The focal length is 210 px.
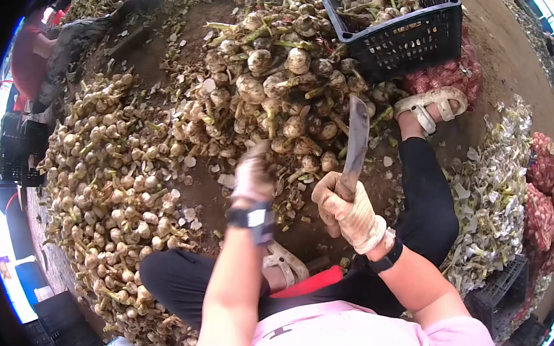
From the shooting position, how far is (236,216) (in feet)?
1.094

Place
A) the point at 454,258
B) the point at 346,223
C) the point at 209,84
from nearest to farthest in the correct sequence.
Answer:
the point at 346,223 < the point at 209,84 < the point at 454,258

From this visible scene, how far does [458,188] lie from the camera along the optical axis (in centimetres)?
49.5

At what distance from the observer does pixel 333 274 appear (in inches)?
17.97

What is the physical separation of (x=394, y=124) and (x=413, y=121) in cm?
12.8

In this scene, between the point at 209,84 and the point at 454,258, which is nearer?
the point at 209,84

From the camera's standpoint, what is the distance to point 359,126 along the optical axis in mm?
195

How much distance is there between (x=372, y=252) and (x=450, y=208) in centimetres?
22.5

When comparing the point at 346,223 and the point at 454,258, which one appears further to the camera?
the point at 454,258

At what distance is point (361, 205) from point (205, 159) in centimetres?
53.3

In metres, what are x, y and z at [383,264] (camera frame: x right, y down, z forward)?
(0.156, 0.138, 0.253)

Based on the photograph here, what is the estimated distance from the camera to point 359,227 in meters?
0.246

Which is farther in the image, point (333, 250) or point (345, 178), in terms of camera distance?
point (333, 250)

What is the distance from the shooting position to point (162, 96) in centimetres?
67.6

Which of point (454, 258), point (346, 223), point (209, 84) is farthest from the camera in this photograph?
point (454, 258)

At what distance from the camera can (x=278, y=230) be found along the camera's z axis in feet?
2.015

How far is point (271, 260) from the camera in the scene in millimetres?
535

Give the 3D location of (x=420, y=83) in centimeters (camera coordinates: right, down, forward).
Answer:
(40.1, -25.8, 43.3)

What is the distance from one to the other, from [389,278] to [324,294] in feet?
0.514

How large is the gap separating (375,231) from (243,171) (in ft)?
0.797

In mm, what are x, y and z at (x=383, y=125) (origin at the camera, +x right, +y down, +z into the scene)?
(342, -155, 584)

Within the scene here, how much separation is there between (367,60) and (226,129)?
0.408 meters

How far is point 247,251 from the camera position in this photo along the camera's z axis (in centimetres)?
29.3
